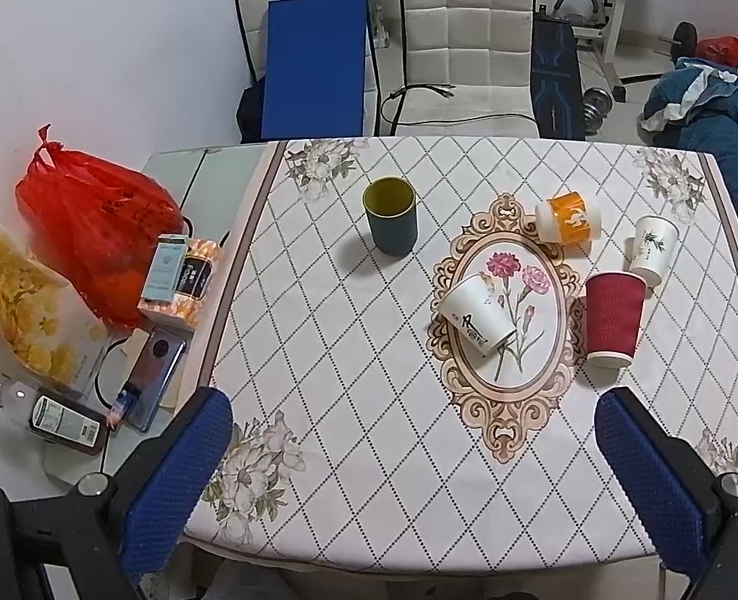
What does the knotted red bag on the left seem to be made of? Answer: Thin plastic
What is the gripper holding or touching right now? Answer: The gripper isn't holding or touching anything.
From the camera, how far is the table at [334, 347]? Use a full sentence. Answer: Along the camera's viewing axis, the table at [334, 347] is 624 millimeters out.
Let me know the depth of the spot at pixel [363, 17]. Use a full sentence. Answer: The spot at pixel [363, 17] is at a depth of 1084 millimeters.
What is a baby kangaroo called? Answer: A joey
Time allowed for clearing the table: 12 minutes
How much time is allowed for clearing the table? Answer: 12 minutes
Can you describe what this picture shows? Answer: Several cups, some upright and some tipped over, sit on a table with a patterned floral cloth, with bags and small items to the left and chairs behind.
